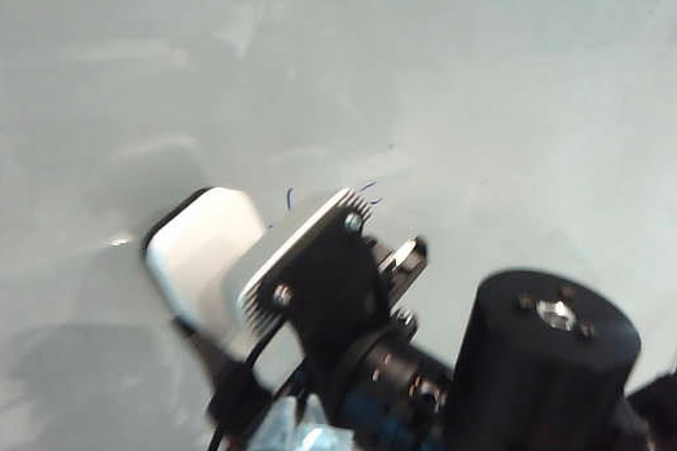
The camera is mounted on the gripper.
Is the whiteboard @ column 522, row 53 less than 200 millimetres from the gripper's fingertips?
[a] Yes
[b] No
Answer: b
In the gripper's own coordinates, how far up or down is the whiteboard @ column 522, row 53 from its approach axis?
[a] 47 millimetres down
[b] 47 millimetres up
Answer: a
